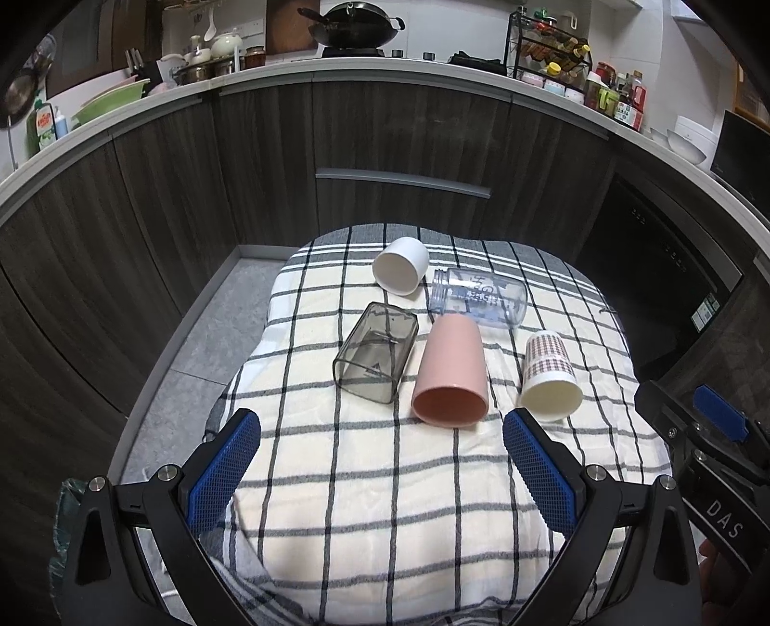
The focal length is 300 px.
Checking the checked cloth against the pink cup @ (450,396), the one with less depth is the checked cloth.
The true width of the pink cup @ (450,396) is 65 mm.
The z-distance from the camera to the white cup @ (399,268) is 381 mm.
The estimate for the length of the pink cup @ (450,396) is 118 mm.
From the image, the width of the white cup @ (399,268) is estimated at 83 mm.
